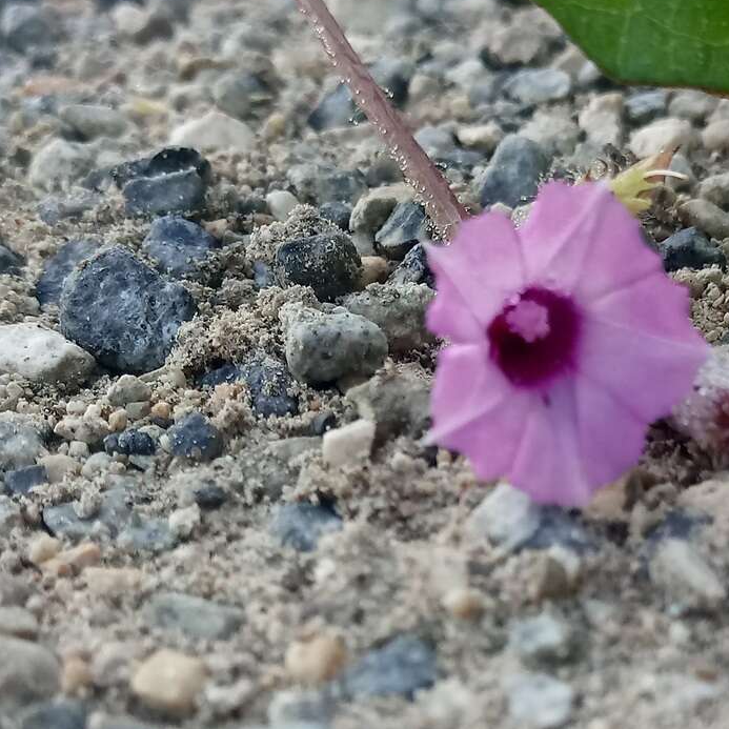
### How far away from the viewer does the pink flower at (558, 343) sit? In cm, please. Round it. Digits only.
18

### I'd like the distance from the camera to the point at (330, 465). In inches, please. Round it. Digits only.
7

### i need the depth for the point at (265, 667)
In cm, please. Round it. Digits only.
17

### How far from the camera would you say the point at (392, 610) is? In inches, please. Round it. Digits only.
7

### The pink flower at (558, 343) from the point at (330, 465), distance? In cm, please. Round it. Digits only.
2

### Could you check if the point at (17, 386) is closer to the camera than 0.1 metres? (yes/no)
no

